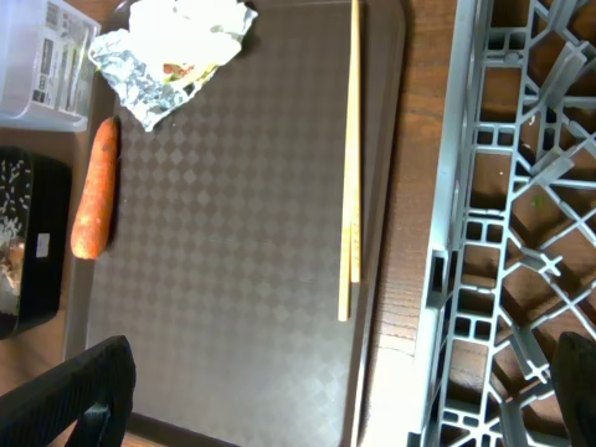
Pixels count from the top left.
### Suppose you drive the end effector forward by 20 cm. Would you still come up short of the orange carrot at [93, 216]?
yep

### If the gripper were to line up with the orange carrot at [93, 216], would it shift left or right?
left

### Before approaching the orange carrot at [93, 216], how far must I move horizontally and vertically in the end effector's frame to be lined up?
23.6 cm to the left; 7.8 cm down

